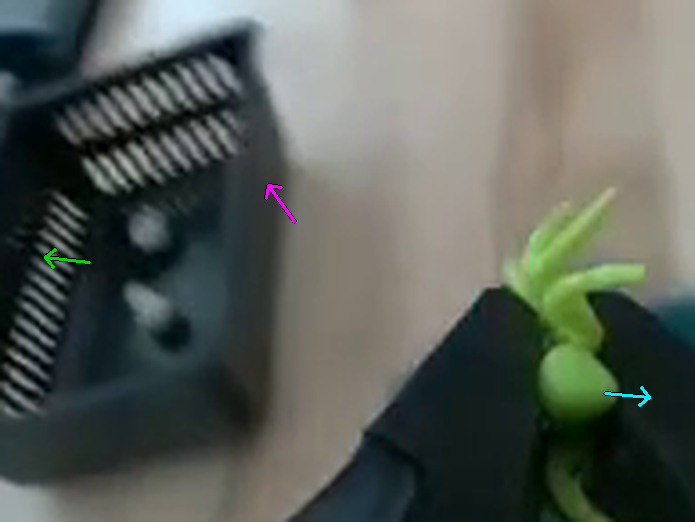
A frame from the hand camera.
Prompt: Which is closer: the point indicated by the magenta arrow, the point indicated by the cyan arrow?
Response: The point indicated by the cyan arrow

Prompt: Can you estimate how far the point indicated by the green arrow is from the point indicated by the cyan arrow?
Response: 15.2 inches

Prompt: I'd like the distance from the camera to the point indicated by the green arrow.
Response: 17.5 inches

